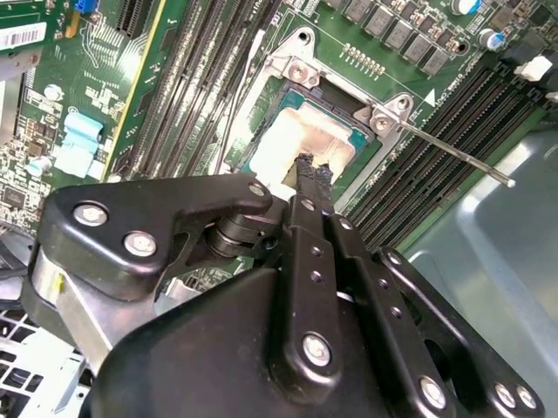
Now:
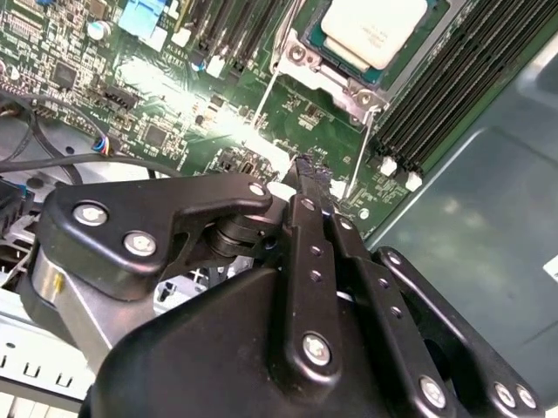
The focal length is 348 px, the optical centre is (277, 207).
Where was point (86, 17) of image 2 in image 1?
[27, 153]
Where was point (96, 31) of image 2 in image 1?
[35, 171]
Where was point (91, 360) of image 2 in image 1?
on the gripper
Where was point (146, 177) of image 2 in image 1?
hidden
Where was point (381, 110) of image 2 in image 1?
hidden
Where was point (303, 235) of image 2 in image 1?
on the gripper
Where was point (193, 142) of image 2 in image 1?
hidden
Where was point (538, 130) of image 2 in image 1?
[463, 280]
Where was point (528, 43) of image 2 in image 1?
[465, 177]
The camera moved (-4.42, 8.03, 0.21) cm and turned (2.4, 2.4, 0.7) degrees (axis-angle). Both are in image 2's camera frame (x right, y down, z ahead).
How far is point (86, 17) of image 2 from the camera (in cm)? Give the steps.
Same point in image 1: (27, 153)
Lens distortion: small
With the camera's turn undone = (27, 153) rotated by (-2.4, -2.4, -0.7) degrees = (5, 170)
Disparity in y = 170 - 17 = 153 px
Pixels from centre = 170 - 207 = -37 px
Depth = (focal length * move down - pixels from centre * move ahead) / disparity = (348 * 8.03 - (-37) * 0.21) / 153 = (2794.44 - (-7.77)) / 153 = 2802.21 / 153 = 18.3 cm
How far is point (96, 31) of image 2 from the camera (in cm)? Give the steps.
Same point in image 1: (35, 171)
Lens distortion: small
With the camera's turn undone = (35, 171) rotated by (-2.4, -2.4, -0.7) degrees = (13, 188)
Disparity in y = 188 - 31 = 157 px
Pixels from centre = 188 - 207 = -19 px
Depth = (focal length * move down - pixels from centre * move ahead) / disparity = (348 * 8.03 - (-19) * 0.21) / 157 = (2794.44 - (-3.99)) / 157 = 2798.43 / 157 = 17.8 cm
